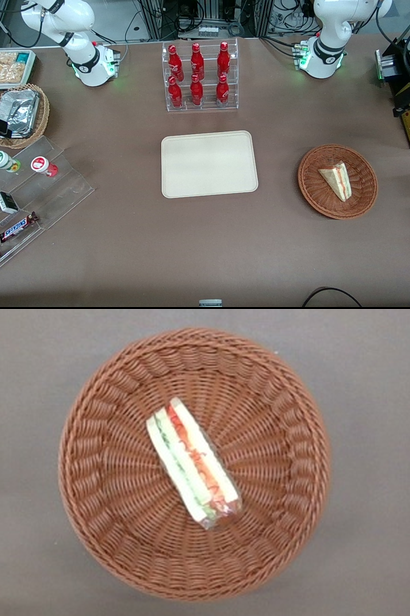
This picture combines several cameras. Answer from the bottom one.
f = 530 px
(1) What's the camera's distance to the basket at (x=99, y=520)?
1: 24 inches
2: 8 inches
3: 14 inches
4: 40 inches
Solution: 1
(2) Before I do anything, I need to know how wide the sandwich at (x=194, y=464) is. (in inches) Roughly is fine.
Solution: 2 inches
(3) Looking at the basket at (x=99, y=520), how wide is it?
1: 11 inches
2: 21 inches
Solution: 1
